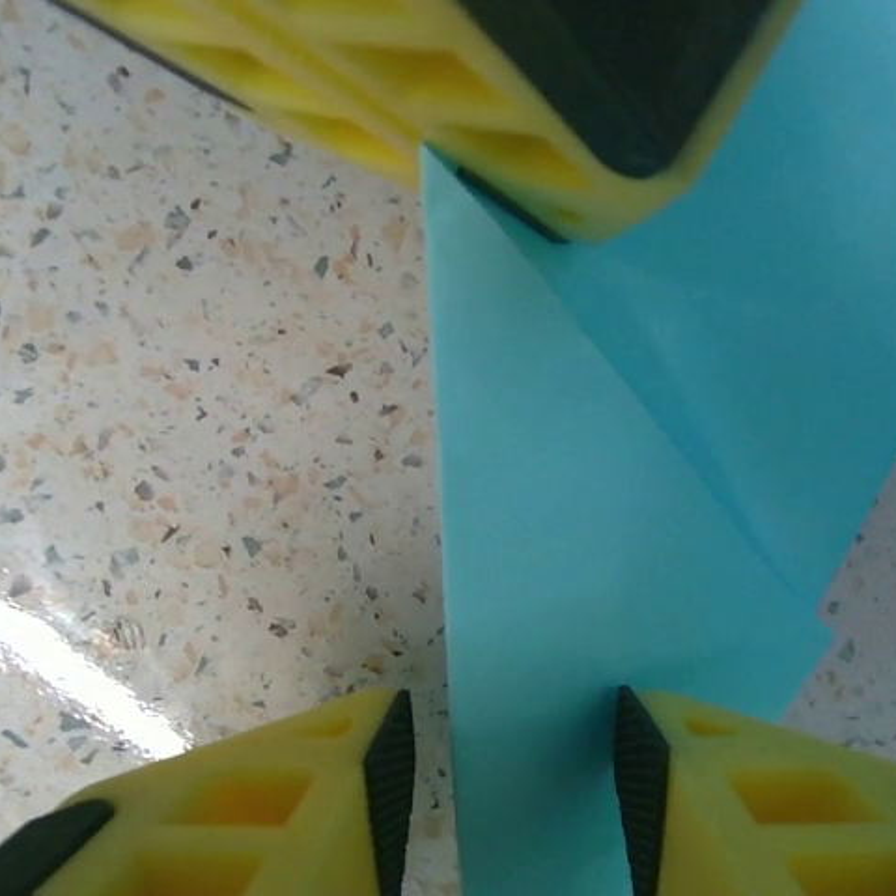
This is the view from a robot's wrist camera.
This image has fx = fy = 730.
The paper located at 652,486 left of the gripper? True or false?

false

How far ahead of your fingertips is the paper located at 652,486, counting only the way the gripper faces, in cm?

2.7

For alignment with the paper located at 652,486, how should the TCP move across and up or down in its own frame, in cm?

2.0 to the right / 2.0 up

